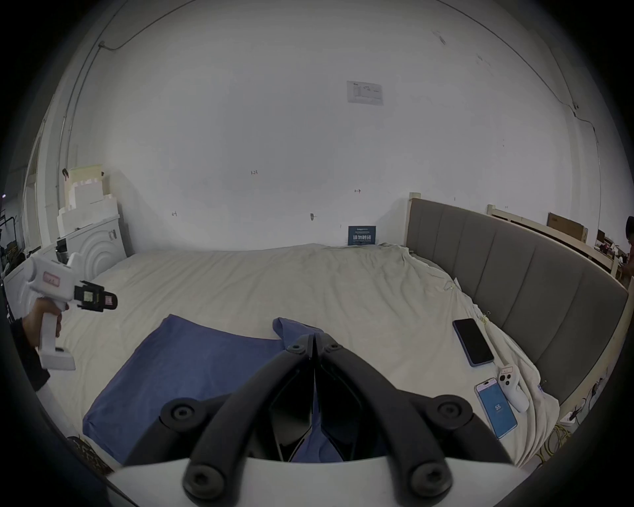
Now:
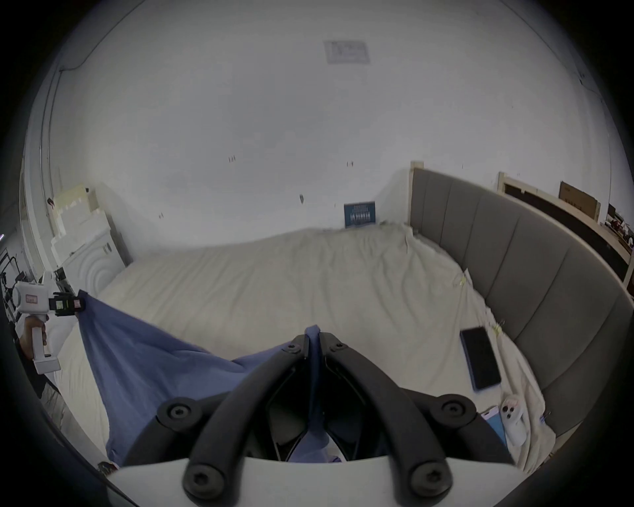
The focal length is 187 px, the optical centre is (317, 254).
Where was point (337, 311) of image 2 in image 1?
[346, 304]
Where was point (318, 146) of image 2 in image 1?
[331, 171]
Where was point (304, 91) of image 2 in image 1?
[325, 121]
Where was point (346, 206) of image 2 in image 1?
[350, 227]
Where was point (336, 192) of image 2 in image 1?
[342, 214]
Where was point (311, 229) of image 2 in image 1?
[317, 244]
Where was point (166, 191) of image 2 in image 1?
[184, 190]
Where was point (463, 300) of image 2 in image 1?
[453, 300]
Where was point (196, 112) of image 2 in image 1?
[227, 123]
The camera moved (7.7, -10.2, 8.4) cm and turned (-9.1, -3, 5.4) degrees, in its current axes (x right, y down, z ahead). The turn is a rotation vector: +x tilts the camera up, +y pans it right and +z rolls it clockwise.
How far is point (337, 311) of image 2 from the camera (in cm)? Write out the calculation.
Same point in image 1: (346, 304)
Lens distortion: small
Corrected for the turn = (346, 304) rotated by (9.1, 3, -5.4) degrees = (358, 270)
Parallax in y = 270 − 311 = -41 px
Pixels from centre = 270 − 254 = 16 px
Depth = (focal length × move down − pixels from centre × move ahead) / parallax = (187 × (-10.2) − 16 × 8.4) / (-41) = (-1907.4 − 134.4) / (-41) = -2041.8 / (-41) = 49.8 cm
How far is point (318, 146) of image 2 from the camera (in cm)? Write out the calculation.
Same point in image 1: (331, 171)
Lens distortion: too large to triangulate
Depth by eye ≈ 84.6 cm
